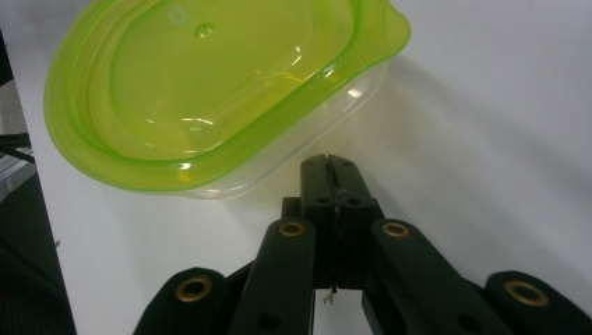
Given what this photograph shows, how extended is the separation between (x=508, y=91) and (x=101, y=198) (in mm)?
195

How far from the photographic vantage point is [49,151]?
176 millimetres

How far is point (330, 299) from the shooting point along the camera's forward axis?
10.2cm

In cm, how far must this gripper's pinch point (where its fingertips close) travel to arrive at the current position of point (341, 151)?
2.5

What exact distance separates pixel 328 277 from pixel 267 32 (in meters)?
0.144

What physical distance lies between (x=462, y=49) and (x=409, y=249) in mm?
116

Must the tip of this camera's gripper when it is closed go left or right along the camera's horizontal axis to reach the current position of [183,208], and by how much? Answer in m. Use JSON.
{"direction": "left", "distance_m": 0.060}

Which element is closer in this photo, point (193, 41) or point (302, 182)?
point (302, 182)

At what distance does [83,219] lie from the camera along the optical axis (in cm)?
14.9

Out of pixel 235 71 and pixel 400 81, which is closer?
pixel 400 81

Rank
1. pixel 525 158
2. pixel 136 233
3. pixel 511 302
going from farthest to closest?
1. pixel 136 233
2. pixel 525 158
3. pixel 511 302

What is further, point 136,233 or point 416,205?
point 136,233

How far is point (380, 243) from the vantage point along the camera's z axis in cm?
6.7

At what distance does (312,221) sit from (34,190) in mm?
273

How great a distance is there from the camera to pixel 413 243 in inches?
2.62

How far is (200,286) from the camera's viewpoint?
0.198ft

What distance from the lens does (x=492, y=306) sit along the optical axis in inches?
2.18

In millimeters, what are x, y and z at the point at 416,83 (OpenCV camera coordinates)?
(55, -38, 137)

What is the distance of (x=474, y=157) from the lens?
0.117 meters

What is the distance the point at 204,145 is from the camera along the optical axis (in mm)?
147

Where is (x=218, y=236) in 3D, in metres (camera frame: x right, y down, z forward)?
(-0.033, 0.029, 0.128)

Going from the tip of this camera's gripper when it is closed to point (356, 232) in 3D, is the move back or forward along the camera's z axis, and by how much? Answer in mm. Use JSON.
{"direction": "back", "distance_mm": 35}

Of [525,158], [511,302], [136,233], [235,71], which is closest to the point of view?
[511,302]

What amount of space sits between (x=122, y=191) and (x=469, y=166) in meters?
0.158

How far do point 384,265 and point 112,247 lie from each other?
0.128 m

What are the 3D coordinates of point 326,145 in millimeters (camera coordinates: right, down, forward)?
(12, -9, 123)

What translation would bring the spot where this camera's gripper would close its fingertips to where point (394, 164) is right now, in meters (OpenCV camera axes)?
(0.031, -0.008, 0.011)
